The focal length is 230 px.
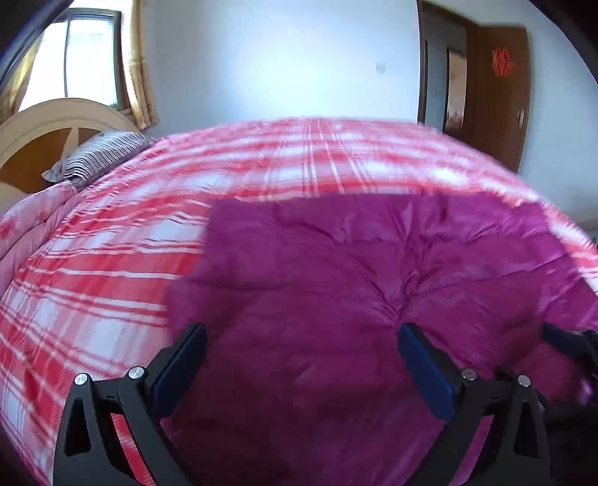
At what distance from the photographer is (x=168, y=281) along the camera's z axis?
202mm

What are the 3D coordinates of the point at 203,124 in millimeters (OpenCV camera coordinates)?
(-944, -1279, 1793)

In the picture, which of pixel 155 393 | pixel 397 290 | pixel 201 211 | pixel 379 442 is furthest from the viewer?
pixel 201 211

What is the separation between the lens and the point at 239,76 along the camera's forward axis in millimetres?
1542

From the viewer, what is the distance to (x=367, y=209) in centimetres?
18.6

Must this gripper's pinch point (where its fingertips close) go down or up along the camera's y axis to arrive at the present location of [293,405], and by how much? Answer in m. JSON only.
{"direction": "down", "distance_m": 0.040}

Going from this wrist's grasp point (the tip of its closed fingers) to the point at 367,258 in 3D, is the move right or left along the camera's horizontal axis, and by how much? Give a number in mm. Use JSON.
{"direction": "right", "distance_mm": 49}

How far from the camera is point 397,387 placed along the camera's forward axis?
0.328 ft

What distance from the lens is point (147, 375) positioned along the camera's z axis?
0.198 feet

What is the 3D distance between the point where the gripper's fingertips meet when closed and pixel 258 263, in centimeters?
5.5

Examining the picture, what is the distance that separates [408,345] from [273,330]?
0.075m

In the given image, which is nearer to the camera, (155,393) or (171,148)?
(155,393)

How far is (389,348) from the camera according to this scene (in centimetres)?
11.8

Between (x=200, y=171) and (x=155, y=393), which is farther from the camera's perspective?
(x=200, y=171)

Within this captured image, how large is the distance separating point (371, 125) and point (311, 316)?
1.022 metres

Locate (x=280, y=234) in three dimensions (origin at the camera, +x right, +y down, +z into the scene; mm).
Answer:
(-17, -19, 186)

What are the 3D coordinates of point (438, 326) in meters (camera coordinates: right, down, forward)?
(0.088, 0.044, 0.124)

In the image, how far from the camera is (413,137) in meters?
0.697

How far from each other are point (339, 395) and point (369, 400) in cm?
1.6

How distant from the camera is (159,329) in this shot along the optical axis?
159 millimetres

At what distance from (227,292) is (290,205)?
98 mm

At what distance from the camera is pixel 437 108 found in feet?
9.517

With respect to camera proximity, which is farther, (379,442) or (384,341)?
(384,341)

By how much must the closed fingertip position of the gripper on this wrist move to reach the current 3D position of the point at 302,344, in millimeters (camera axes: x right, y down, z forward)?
(1, 14, -9)

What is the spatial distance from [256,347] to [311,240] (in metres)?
0.093

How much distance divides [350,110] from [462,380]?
90.52 inches

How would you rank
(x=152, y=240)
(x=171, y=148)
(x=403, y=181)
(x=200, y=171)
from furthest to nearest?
(x=171, y=148) → (x=200, y=171) → (x=403, y=181) → (x=152, y=240)
